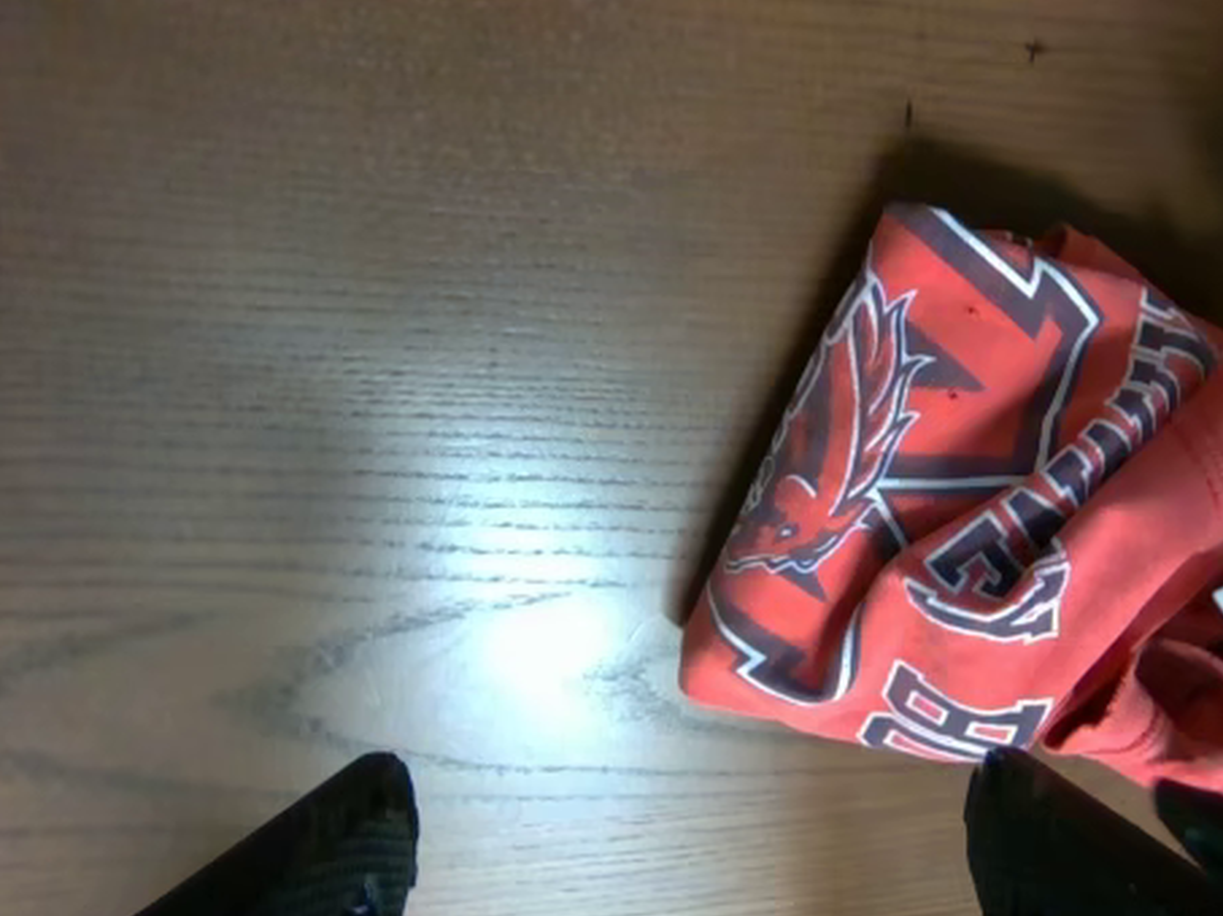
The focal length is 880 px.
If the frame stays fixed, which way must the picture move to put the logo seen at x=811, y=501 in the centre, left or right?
left
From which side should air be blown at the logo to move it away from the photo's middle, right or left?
left
